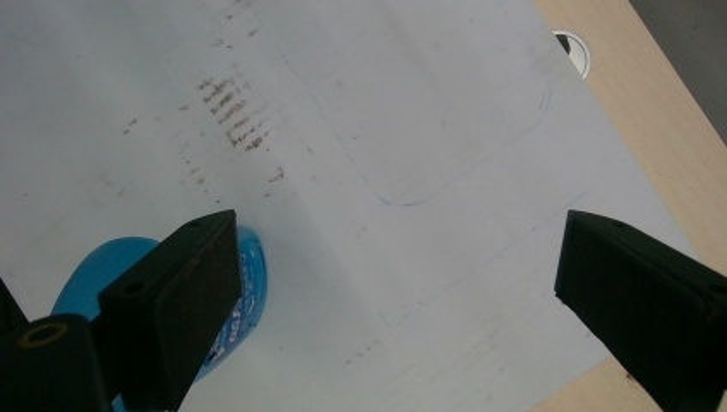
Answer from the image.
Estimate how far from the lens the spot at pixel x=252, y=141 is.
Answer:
31 cm
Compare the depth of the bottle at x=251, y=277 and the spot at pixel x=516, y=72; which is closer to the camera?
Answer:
The bottle at x=251, y=277
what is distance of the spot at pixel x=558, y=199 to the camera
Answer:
32 cm
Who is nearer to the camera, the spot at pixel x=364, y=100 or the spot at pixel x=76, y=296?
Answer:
The spot at pixel x=76, y=296
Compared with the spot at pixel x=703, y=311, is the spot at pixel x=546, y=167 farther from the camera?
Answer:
Yes
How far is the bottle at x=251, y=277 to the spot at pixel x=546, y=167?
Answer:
26 cm
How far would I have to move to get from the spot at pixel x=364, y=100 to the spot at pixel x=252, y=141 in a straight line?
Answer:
10 cm
